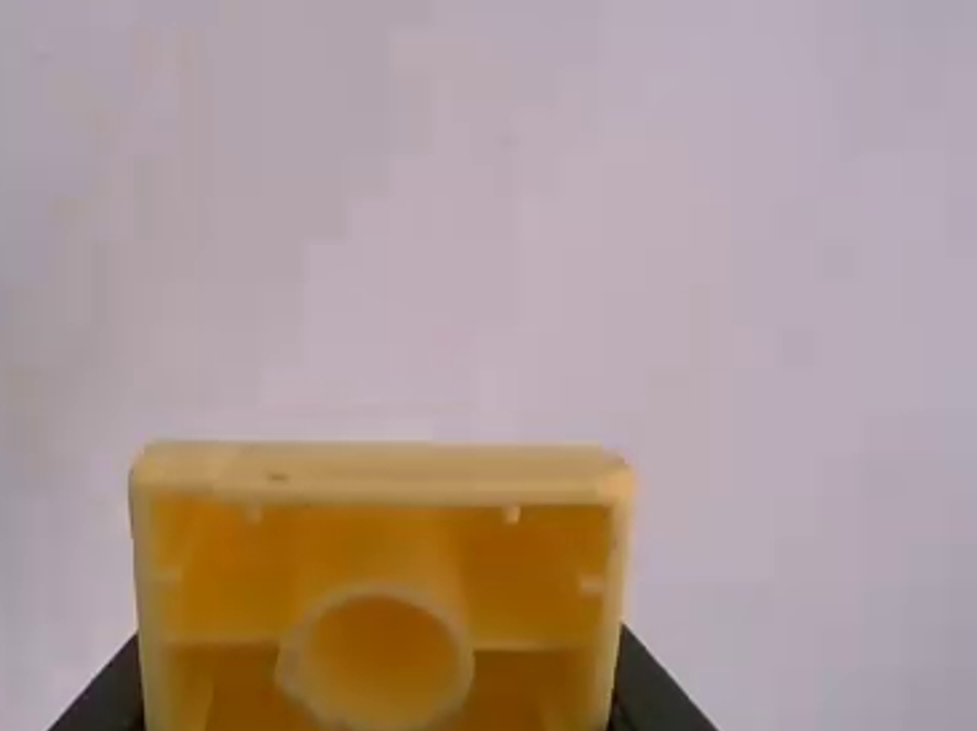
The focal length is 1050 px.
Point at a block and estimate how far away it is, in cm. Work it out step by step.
Position in the image: (380, 622)
Opposite edges: (145, 682), (609, 682)
Span in the image = 609 - 145 = 464 px
Actual span ~ 3.3 cm
Depth = focal length * actual span / span in the image = 1050 * 3.3 / 464 = 7.5 cm
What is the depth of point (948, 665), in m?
0.344
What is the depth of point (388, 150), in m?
0.285
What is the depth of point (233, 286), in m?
0.265
